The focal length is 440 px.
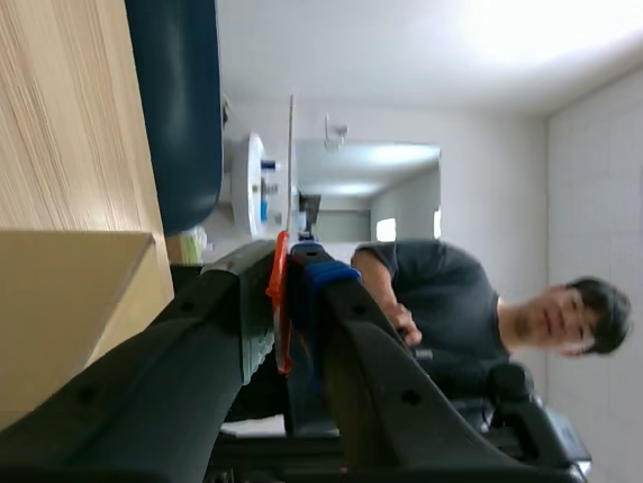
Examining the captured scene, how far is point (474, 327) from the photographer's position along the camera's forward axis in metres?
1.117

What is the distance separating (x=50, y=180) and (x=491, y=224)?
2.788 meters

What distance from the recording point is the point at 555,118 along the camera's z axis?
270.0 cm

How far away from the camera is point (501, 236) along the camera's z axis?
9.132 feet

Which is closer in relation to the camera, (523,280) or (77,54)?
(77,54)

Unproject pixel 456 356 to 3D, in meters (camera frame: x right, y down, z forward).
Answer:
(0.341, 0.289, 1.098)

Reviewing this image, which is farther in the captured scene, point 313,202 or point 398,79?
point 313,202

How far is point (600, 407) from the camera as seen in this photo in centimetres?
229.8

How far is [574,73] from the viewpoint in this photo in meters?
2.182

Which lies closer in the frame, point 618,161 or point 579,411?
point 618,161

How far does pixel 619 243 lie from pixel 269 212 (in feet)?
6.227

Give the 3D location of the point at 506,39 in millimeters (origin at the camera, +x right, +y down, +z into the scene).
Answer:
(807, -879, 1900)

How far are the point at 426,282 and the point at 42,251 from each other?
104.0 centimetres

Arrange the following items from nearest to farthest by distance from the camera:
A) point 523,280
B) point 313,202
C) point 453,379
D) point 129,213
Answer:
1. point 129,213
2. point 453,379
3. point 523,280
4. point 313,202

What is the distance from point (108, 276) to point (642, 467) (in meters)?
2.678

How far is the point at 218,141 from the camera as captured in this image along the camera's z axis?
0.615 metres

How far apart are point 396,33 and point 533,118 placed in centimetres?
138.1

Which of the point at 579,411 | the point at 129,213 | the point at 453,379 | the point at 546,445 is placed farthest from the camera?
the point at 579,411

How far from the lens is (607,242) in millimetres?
2265

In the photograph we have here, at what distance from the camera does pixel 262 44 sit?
80.20 inches

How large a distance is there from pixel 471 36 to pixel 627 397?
1.890 m

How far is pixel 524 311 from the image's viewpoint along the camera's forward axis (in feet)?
3.613

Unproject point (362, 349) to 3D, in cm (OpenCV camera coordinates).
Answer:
(0.7, 1.9, 7.5)
